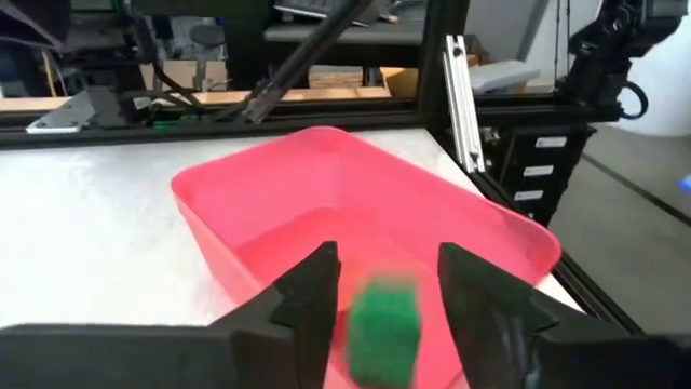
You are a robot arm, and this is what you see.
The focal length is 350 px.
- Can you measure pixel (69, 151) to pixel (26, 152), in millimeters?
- Roughly 41 millimeters in a straight line.
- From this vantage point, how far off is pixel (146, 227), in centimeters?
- That's 27.0 centimeters.
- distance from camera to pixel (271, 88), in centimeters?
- 37.8 centimeters from the camera.
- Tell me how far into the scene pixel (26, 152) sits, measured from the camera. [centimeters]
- Pixel (26, 152) sits about 35.9 centimeters away.
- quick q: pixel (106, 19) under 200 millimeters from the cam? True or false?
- False
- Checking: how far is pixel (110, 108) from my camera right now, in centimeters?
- Roughly 36.6 centimeters.
